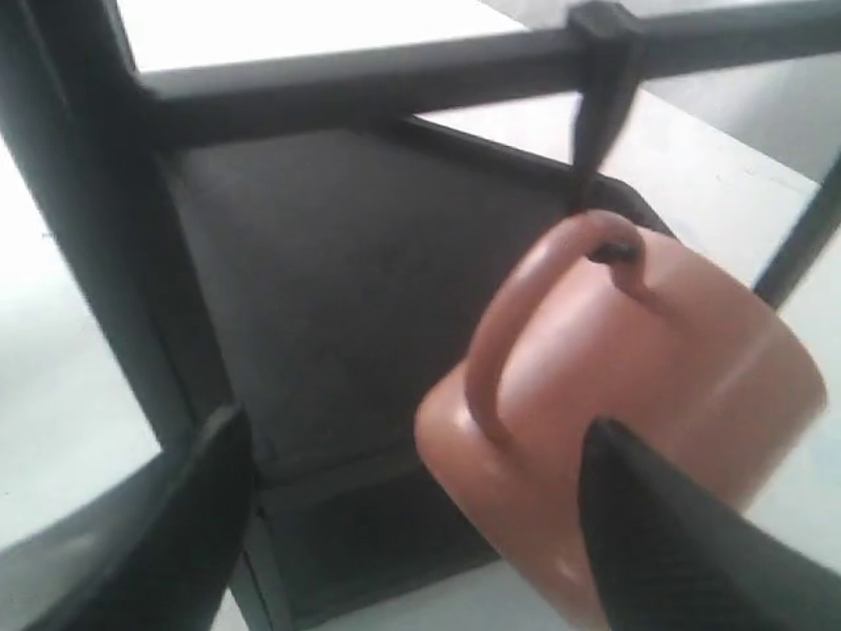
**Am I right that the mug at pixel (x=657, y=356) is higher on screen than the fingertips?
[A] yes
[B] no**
A

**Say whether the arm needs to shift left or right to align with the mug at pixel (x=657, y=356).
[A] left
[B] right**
B

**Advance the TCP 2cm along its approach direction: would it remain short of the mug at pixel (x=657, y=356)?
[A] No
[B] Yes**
B

